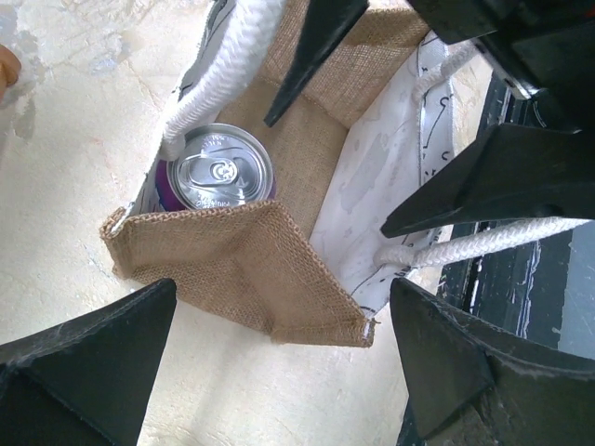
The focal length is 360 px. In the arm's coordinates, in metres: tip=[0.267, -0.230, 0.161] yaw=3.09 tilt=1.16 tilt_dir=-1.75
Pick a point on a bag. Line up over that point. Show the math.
Bag: pixel (364, 135)
Going straight down, the gripper lands at: (237, 311)
Error right in the picture ≈ 0.091 m
Error up in the picture ≈ 0.141 m
Picture right, in the arm's axes = (cos(yaw), sin(yaw)) = (cos(3.09), sin(3.09)) = (-0.999, 0.052)
Picture up, in the arm's axes = (-sin(yaw), cos(yaw)) = (-0.052, -0.999)
Move = error right * picture right + error up * picture up = 0.091 * (-0.999, 0.052) + 0.141 * (-0.052, -0.999) = (-0.098, -0.136) m
Target = tip + move = (0.267, -0.230) + (-0.098, -0.136) = (0.169, -0.366) m
Distance to move = sqrt((-0.098)^2 + (-0.136)^2) = 0.168 m
Lined up to begin with (within 0.02 m)? 0.168 >= 0.02, so no
